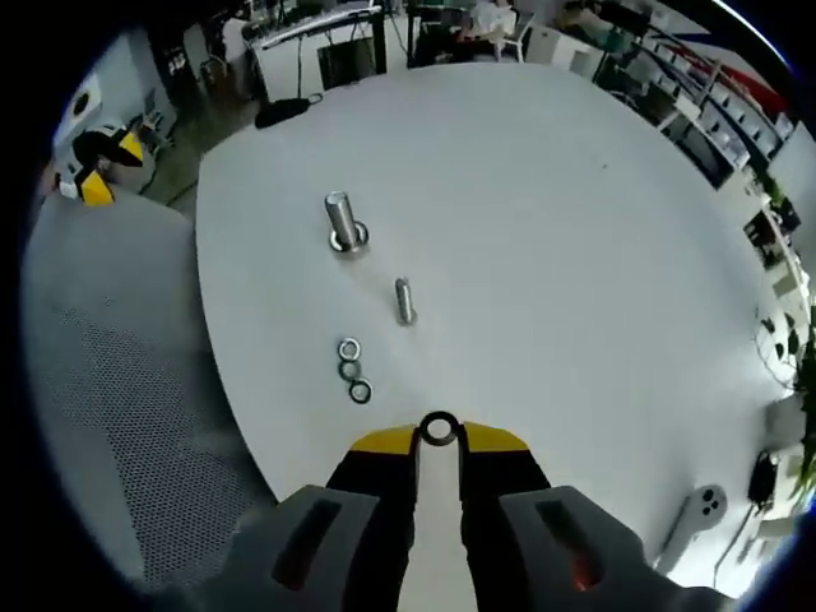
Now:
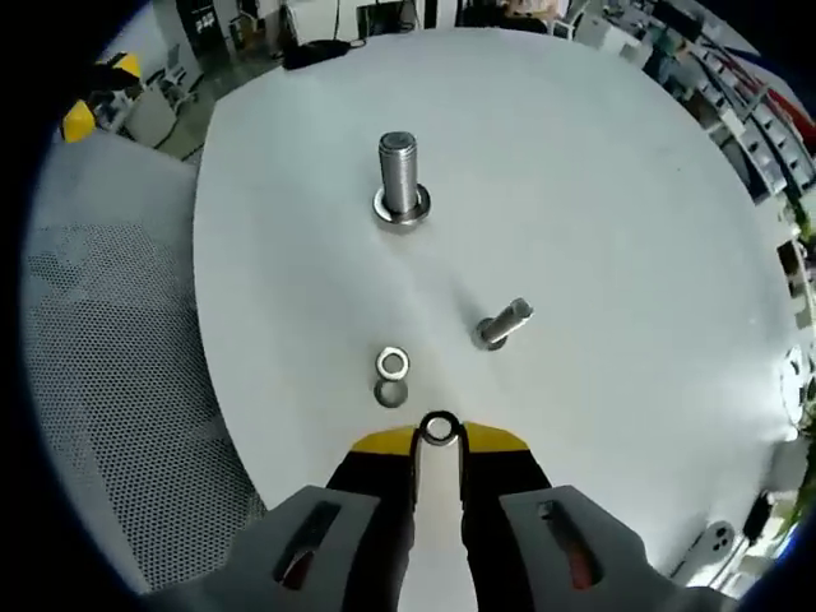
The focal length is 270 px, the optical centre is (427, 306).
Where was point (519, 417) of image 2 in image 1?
[448, 382]
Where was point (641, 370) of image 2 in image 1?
[563, 340]
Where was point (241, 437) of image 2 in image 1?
[244, 420]
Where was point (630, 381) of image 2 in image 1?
[551, 350]
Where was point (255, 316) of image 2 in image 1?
[252, 328]
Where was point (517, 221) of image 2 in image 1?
[437, 237]
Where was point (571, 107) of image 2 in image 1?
[497, 130]
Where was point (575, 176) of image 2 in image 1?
[492, 192]
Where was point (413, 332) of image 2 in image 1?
[363, 326]
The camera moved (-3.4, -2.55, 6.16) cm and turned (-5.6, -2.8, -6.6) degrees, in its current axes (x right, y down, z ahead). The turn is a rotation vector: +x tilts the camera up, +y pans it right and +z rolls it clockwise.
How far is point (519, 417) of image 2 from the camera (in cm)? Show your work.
Match in image 1: (448, 382)
Lens distortion: too large to triangulate
Estimated depth: about 14.4 cm
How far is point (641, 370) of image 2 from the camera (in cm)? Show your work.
Match in image 1: (563, 340)
Lens distortion: too large to triangulate
Estimated depth: about 15.3 cm
